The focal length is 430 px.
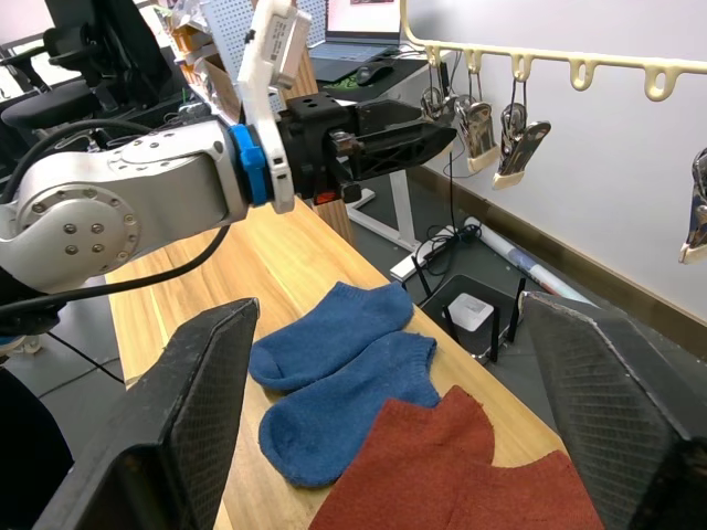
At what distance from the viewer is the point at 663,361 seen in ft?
0.218

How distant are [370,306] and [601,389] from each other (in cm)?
38.1

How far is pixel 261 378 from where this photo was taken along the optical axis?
0.386m

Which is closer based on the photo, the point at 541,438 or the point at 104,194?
the point at 104,194

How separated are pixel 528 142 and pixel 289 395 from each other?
268 mm

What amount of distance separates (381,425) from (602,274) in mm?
1026

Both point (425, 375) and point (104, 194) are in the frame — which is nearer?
point (104, 194)

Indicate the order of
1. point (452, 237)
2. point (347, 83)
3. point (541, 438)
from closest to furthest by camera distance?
point (541, 438), point (347, 83), point (452, 237)

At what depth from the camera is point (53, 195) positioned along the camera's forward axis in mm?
200

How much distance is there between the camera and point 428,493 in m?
0.306

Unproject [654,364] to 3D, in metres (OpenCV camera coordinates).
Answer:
(0.046, 0.016, 0.066)

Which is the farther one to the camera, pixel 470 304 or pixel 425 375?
pixel 470 304

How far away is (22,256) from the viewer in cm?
20.5

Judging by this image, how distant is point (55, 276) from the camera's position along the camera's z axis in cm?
21.8

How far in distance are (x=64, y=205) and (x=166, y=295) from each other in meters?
0.361

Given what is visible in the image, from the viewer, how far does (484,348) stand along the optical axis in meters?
1.064

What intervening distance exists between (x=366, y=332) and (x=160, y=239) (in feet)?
0.770

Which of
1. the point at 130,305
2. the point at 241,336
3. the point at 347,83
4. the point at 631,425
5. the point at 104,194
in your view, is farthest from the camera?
the point at 347,83

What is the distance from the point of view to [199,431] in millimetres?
67

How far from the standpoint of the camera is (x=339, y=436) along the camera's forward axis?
348mm

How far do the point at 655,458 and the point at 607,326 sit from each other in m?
0.022

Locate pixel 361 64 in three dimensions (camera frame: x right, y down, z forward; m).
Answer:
(0.018, -0.517, 1.124)

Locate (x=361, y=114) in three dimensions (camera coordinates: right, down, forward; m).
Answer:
(0.004, -0.093, 0.269)
